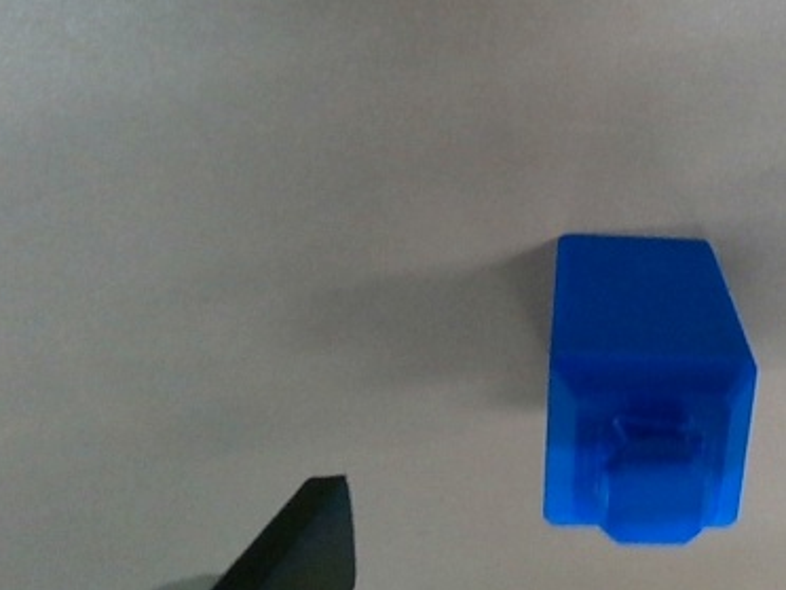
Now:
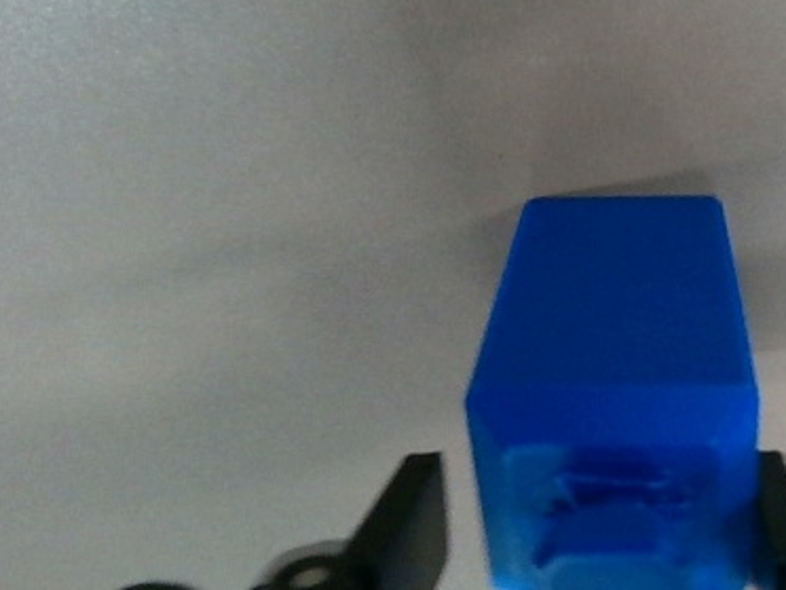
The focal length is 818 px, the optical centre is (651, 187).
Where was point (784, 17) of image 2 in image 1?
[770, 114]
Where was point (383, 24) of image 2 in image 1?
[472, 89]
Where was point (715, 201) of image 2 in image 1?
[707, 245]
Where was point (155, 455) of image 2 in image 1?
[197, 435]
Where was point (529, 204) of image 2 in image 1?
[562, 238]
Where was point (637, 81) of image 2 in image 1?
[657, 150]
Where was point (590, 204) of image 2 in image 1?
[611, 241]
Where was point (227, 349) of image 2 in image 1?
[286, 342]
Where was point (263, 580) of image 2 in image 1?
on the gripper
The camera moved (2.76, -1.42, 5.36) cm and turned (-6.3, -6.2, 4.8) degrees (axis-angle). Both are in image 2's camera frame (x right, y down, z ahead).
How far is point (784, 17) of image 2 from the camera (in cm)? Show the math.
In image 1: (770, 114)
Lens distortion: small
With the camera's turn undone = (770, 114) rotated by (6.3, 6.2, -4.8) degrees = (854, 5)
Disparity in x = 854 − 784 = 70 px
Pixels from centre = 854 − 651 = 203 px
Depth = (focal length × move right − pixels from centre × move ahead) ÷ disparity = (818 × 2.76 − 203 × 5.36) ÷ 70 = (2257.68 − 1088.08) ÷ 70 = 1169.6 ÷ 70 = 16.7 cm
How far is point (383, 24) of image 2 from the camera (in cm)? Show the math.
In image 1: (472, 89)
Lens distortion: small
With the camera's turn undone = (472, 89) rotated by (6.3, 6.2, -4.8) degrees = (549, 11)
Disparity in x = 549 − 383 = 166 px
Pixels from centre = 549 − 651 = -102 px
Depth = (focal length × move right − pixels from centre × move ahead) ÷ disparity = (818 × 2.76 − (-102) × 5.36) ÷ 166 = (2257.68 − (-546.72)) ÷ 166 = 2804.4 ÷ 166 = 16.9 cm
